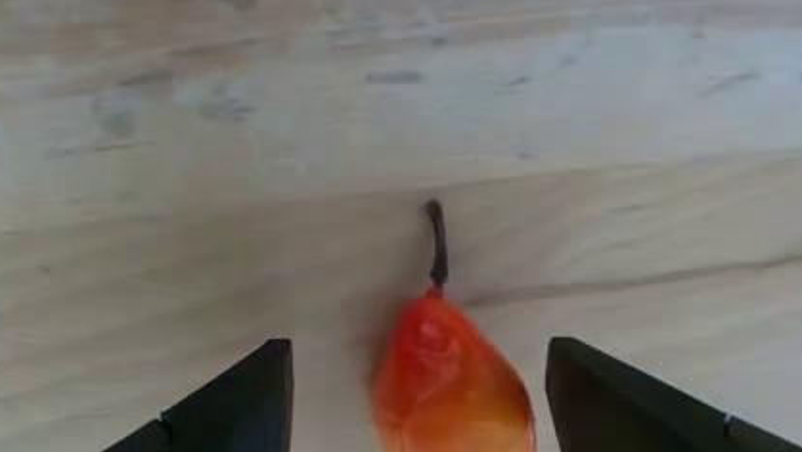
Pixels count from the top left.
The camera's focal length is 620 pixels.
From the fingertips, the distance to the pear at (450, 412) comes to 0.012 metres.
